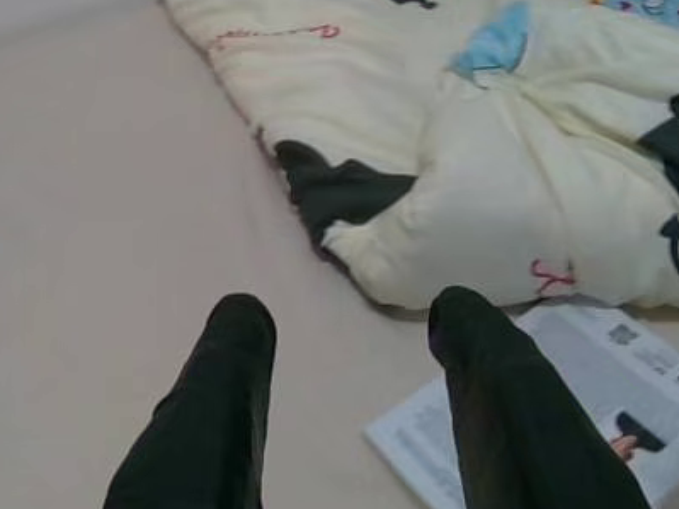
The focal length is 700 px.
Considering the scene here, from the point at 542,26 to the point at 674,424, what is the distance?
12.05 inches

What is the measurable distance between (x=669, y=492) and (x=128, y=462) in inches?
16.74

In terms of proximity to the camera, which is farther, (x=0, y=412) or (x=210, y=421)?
(x=0, y=412)

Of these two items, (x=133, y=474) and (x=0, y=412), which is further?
(x=0, y=412)

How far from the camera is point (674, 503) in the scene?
425 millimetres

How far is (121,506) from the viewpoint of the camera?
0.208 ft

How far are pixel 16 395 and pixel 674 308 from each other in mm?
475

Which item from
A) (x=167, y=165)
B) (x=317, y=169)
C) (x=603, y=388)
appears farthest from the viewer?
(x=167, y=165)

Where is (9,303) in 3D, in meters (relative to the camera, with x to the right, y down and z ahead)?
(-0.271, 0.041, 0.561)

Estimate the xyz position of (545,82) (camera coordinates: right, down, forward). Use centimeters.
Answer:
(15.4, -12.9, 52.3)

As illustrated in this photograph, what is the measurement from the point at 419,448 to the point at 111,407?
0.21 m

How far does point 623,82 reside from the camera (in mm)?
493

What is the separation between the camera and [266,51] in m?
0.70

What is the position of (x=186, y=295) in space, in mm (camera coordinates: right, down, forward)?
(-122, 32, 552)

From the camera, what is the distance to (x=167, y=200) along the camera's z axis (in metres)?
0.63

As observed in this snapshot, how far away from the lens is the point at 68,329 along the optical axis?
53.8cm

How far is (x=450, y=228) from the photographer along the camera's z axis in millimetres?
459

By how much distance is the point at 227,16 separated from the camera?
75.7cm

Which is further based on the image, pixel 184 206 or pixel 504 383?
pixel 184 206

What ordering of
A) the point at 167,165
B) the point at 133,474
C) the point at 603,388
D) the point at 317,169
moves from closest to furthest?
the point at 133,474
the point at 603,388
the point at 317,169
the point at 167,165

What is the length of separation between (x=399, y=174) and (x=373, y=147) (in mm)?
42

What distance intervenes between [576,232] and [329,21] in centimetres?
38.7

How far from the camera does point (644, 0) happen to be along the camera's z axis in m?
0.72
